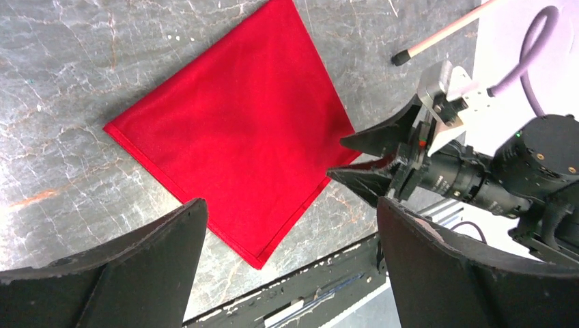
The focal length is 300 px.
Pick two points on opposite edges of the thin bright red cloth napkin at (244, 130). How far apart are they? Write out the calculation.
Actual size: about 23.5 cm
Endpoints: (179, 200), (317, 54)
Apparent size = sqrt((317 - 179)^2 + (200 - 54)^2) = 201 px
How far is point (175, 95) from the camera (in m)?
0.269
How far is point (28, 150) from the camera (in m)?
0.214
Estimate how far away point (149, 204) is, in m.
0.276
